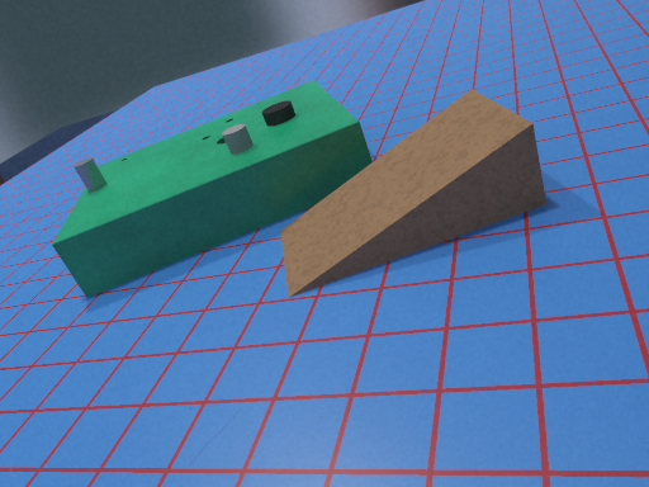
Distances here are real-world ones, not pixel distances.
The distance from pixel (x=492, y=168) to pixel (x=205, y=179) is 0.170 m.
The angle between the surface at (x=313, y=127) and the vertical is 90°.
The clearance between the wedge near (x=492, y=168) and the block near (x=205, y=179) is 0.016 m.
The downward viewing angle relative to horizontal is 27°.
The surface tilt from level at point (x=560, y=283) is 0°.
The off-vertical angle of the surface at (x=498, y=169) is 0°.
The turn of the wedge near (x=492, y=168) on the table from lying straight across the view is 7°.
